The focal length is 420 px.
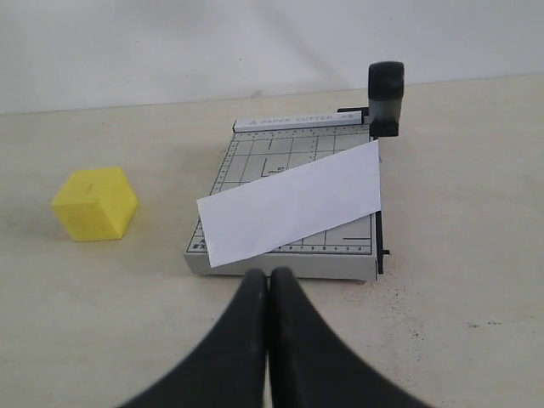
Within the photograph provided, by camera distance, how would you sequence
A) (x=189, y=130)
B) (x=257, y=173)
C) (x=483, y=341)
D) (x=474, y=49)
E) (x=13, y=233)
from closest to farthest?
1. (x=483, y=341)
2. (x=257, y=173)
3. (x=13, y=233)
4. (x=474, y=49)
5. (x=189, y=130)

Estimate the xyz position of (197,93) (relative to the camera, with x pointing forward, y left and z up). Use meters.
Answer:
(0.710, 0.123, 0.158)

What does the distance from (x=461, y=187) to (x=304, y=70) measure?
307mm

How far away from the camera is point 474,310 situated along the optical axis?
0.338m

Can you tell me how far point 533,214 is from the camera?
0.397 m

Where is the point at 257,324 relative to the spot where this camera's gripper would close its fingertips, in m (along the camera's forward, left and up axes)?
(-0.033, 0.002, 0.003)

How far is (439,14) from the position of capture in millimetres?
548

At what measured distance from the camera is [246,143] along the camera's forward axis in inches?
20.48

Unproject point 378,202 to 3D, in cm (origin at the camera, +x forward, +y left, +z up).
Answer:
(39.2, -10.1, -1.5)

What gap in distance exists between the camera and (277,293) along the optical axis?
99 millimetres

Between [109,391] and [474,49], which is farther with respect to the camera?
[474,49]

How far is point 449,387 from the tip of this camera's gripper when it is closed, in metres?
0.245

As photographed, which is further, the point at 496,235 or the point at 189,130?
the point at 189,130

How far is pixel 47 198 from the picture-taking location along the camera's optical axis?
1.905ft

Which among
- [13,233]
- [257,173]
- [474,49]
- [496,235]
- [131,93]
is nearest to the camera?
[496,235]

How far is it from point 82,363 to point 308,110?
43.2 centimetres

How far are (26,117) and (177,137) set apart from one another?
36.7 centimetres

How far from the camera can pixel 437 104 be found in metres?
0.569

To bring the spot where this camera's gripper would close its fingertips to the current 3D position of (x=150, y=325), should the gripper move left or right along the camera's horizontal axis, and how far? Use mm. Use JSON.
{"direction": "left", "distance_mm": 109}

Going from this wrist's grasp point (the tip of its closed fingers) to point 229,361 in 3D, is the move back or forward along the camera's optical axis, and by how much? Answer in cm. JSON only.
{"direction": "back", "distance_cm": 4.8}

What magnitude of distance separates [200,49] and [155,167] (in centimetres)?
20.4

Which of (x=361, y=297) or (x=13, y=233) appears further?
(x=13, y=233)

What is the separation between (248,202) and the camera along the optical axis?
1.410 ft

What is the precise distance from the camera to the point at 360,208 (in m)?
0.391

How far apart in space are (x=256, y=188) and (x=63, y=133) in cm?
44.7

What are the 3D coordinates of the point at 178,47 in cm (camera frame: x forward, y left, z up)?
(65.8, 14.4, 21.8)

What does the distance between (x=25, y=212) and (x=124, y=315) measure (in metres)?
0.263
